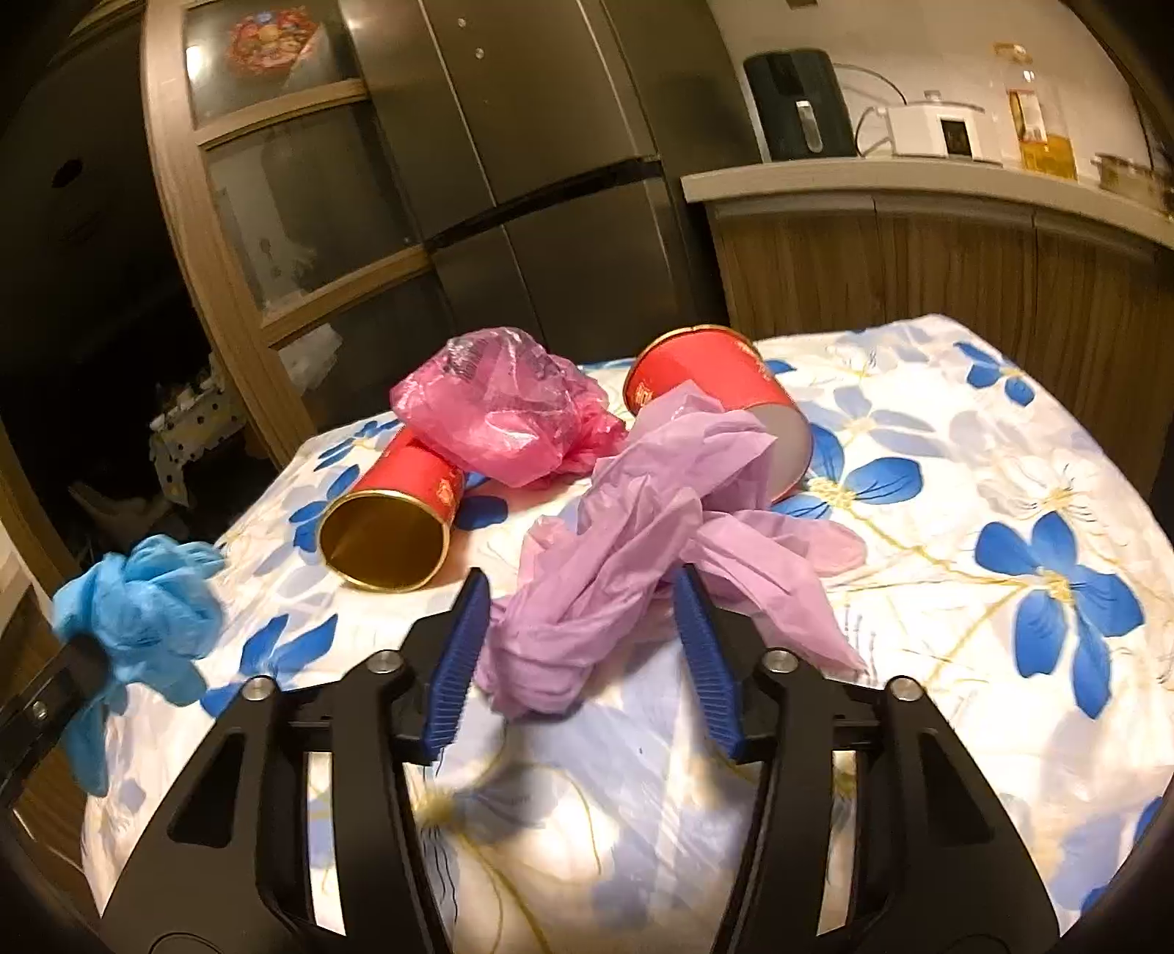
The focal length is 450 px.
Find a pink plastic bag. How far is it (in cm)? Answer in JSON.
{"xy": [507, 404], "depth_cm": 22.2}
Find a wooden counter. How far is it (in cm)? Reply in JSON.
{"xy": [918, 191], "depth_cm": 43.9}
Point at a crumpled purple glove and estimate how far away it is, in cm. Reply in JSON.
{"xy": [624, 558], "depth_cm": 12.3}
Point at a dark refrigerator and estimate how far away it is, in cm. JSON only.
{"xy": [529, 147], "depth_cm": 67.9}
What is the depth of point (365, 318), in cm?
107.6
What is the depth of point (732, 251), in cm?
72.5
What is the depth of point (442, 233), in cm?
98.6
